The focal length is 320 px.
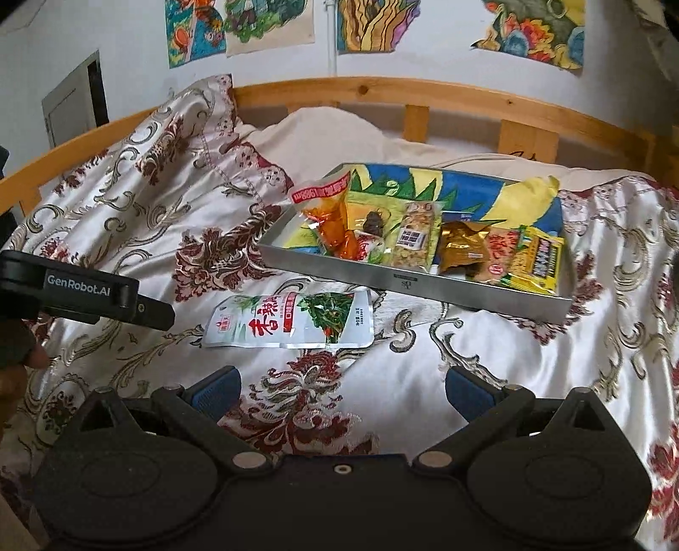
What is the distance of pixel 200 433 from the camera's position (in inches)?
2.49

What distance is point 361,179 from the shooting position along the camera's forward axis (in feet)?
1.679

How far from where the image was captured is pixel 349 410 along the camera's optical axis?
8.65 inches

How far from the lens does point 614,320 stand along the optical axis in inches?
9.46

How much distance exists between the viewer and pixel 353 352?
26.3cm

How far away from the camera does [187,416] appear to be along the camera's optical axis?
0.230 feet

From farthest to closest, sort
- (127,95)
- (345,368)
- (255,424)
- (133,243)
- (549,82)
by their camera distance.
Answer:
(127,95)
(549,82)
(133,243)
(345,368)
(255,424)

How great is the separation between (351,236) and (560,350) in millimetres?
244

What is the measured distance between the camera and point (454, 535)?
0.036 m

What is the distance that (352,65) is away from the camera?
56.6 cm

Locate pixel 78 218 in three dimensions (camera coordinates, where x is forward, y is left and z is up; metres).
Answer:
(0.346, 0.401, 0.113)

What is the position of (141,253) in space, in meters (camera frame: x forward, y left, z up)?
(0.334, 0.249, 0.049)

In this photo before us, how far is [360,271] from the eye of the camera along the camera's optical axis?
326mm

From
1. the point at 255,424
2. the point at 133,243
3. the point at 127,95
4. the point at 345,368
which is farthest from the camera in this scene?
the point at 127,95

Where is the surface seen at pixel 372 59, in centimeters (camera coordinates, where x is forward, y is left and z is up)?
(54.3, -6.3, 50.0)

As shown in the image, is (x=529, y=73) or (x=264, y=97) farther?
(x=264, y=97)

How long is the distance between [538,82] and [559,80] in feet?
0.160

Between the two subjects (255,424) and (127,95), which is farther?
(127,95)

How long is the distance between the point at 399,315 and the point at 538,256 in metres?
0.160

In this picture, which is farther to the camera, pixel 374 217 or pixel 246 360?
pixel 374 217

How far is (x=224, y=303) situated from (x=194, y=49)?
0.829 meters

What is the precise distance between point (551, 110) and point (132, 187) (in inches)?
28.31

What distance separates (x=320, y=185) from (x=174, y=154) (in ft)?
1.216
